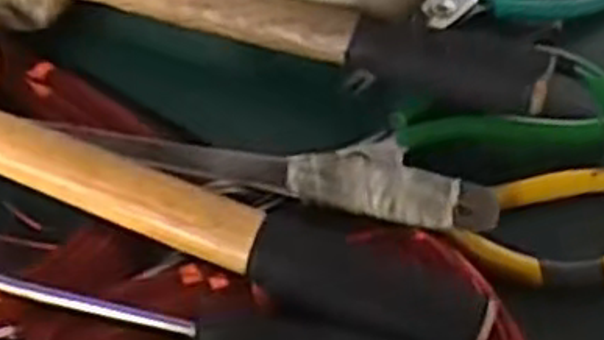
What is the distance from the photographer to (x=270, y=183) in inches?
15.55

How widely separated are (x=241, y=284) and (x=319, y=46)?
116mm

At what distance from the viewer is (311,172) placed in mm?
393

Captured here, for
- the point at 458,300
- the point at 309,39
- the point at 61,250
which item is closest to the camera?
the point at 458,300

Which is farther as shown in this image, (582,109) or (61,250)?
(582,109)

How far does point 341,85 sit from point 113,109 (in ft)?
0.34

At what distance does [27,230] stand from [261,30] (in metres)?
0.13

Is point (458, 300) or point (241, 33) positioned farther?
point (241, 33)

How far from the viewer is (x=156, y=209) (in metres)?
0.37

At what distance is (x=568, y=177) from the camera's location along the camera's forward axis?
41.0 centimetres

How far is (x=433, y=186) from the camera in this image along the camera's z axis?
388mm

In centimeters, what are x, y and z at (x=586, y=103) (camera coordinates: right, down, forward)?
(12.2, -2.9, 43.7)

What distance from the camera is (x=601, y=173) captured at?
41.1 centimetres

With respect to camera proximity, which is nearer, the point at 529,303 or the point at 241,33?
the point at 529,303

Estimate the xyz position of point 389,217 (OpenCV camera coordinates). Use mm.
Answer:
(33, 18, 384)

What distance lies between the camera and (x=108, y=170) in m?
0.38

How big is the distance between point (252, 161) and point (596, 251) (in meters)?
0.14

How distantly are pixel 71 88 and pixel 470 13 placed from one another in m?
0.19

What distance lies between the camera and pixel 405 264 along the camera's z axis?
1.171ft

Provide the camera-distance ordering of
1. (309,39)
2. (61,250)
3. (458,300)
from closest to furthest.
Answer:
(458,300), (61,250), (309,39)

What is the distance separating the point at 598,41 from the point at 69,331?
28.9 centimetres

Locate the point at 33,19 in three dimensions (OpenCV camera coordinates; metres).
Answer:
(-0.124, -0.070, 0.451)

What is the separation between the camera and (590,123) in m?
0.43
